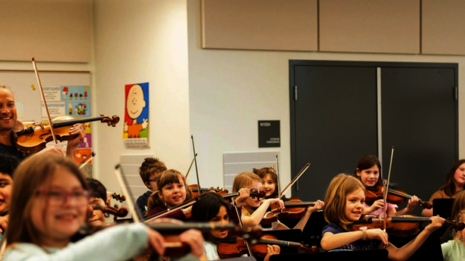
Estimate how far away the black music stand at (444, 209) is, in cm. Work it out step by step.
Endpoints: (432, 208), (452, 208)
Real size ≈ 14.2 cm
Size in pixels = 452 - 432 = 20 px
Focal length ≈ 710 px
Depth = focal length × real size / size in pixels = 710 × 14.2 / 20 = 504.1 cm
